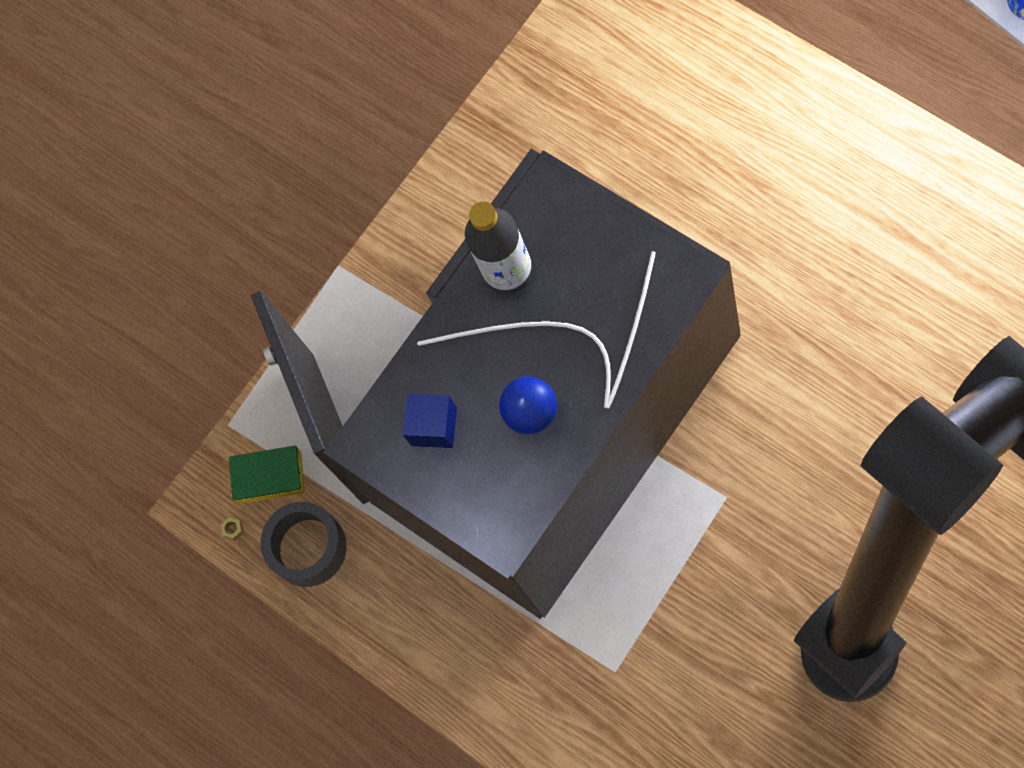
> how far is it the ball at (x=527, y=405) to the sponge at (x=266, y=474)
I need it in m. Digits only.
0.49
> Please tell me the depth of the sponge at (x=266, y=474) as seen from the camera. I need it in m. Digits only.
2.60
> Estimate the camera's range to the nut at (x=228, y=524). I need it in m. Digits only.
2.62
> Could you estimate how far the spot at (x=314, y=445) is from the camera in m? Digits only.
2.36
